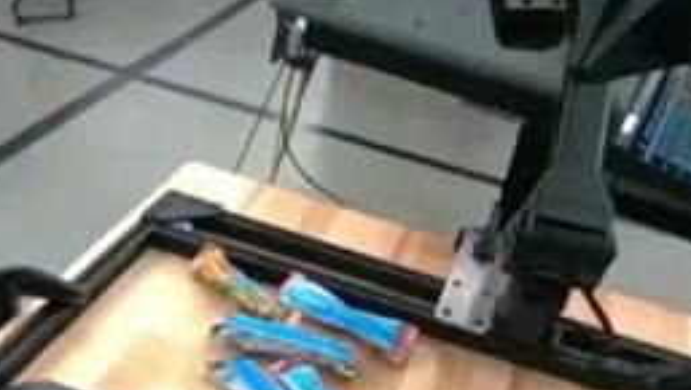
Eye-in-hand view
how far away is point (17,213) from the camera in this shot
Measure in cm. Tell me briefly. The distance from the camera to point (17,213) is 237.3 cm.
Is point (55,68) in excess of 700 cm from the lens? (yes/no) no
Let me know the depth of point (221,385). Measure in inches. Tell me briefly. The camera sees point (221,385) at a depth of 26.8 in.
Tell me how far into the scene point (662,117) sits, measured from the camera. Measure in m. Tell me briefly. The distance from the camera to point (662,117) is 1.117 m.
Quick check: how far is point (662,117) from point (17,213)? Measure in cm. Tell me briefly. The real-world distance between point (662,117) and point (17,213) is approximately 180.4 cm.
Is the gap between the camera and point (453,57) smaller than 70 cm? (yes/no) no
